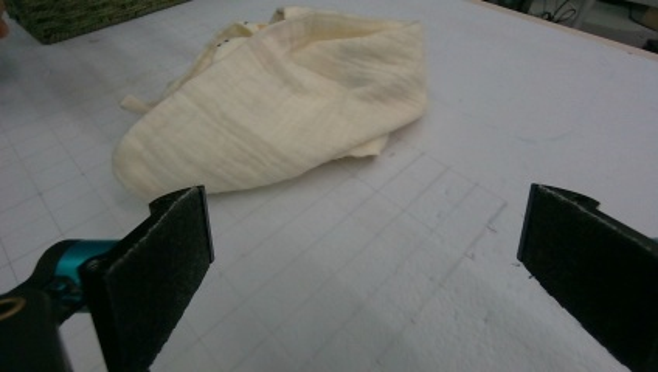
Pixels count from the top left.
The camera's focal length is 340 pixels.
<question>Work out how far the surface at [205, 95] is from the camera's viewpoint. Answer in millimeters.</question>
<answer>181</answer>
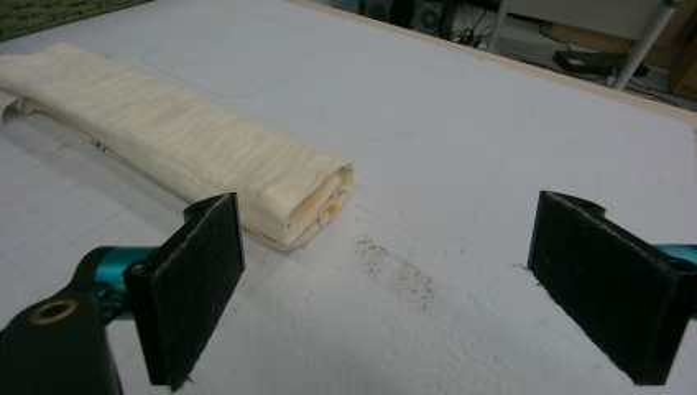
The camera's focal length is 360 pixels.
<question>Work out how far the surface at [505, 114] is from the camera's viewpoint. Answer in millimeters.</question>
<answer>308</answer>
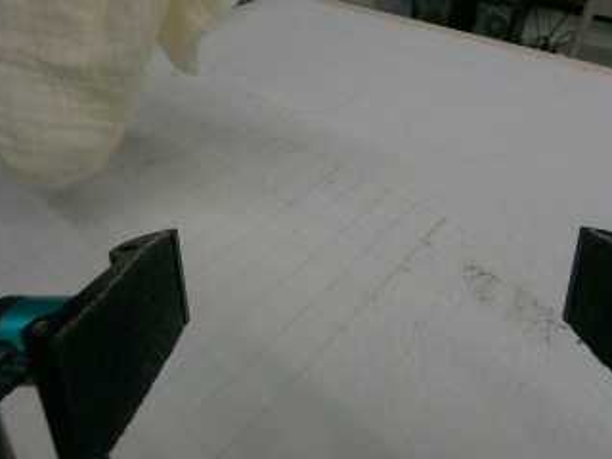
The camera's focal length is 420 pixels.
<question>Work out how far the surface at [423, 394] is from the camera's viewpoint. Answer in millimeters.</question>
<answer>165</answer>
